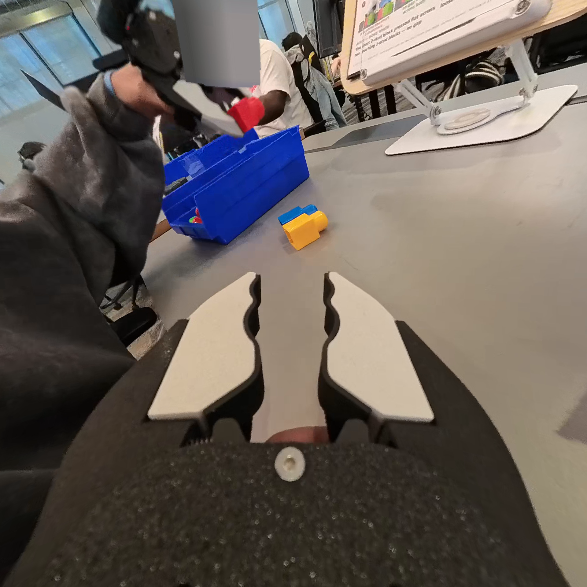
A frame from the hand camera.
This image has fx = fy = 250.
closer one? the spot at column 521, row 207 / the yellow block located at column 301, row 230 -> The spot at column 521, row 207
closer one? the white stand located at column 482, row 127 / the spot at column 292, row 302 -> The spot at column 292, row 302
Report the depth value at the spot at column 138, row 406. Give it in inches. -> 2.5 inches
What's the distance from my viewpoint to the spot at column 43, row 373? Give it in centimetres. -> 22.2 centimetres
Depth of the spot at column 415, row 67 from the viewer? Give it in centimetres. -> 33.2 centimetres
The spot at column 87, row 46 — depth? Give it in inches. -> 140.7 inches
